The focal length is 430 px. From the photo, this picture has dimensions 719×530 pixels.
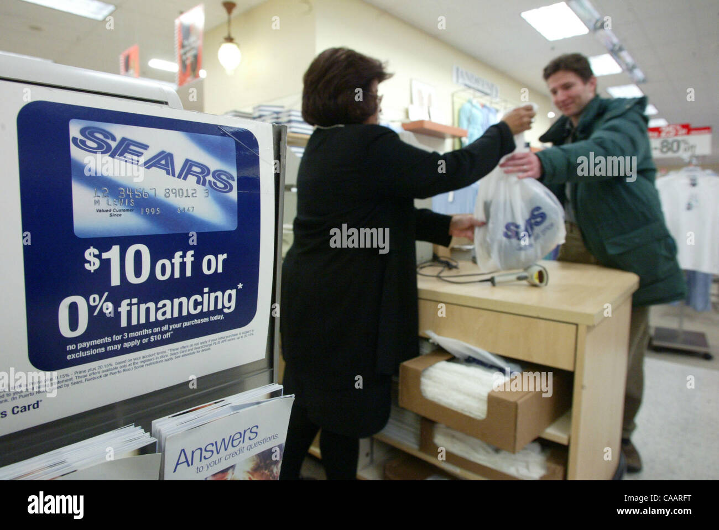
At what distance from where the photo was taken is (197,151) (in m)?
0.41

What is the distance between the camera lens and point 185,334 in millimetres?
412

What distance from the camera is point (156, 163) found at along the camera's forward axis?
380 mm

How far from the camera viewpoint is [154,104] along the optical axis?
0.40 m

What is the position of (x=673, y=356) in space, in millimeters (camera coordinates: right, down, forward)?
(2584, 750, 3529)

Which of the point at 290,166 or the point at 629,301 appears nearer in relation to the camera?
the point at 629,301

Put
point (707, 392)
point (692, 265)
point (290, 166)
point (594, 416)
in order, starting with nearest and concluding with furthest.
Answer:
point (594, 416) < point (290, 166) < point (707, 392) < point (692, 265)

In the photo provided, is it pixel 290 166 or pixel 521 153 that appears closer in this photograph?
pixel 521 153

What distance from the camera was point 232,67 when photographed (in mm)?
3625

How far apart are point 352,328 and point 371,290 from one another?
0.11 meters

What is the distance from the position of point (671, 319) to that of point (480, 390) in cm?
485

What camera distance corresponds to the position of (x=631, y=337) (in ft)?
5.95

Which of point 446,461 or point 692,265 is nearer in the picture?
point 446,461

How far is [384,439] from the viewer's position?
1.49 m

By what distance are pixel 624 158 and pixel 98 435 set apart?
1.75 m

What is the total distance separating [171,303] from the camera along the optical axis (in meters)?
0.40

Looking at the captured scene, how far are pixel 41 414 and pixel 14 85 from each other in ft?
0.83

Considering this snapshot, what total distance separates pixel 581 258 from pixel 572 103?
66cm

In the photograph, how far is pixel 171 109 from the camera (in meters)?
0.39

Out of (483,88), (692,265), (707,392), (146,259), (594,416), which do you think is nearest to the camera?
(146,259)

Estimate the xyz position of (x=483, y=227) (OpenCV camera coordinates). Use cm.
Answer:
(41, -12, 142)

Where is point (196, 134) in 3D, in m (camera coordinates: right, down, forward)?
(-0.15, -0.12, 0.41)

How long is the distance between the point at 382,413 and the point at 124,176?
105 cm
